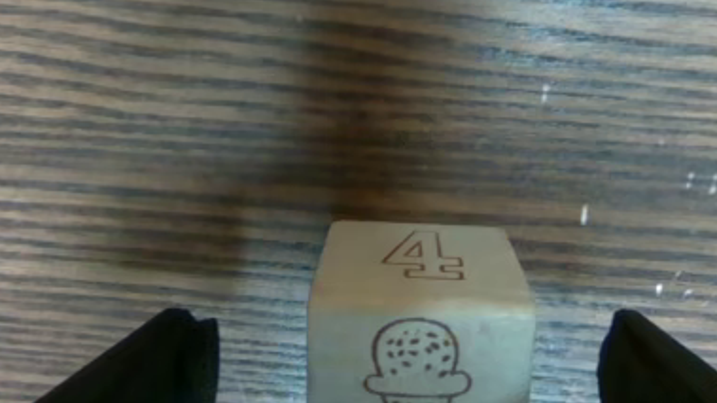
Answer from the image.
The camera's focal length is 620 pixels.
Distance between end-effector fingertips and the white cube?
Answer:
1.9 cm.
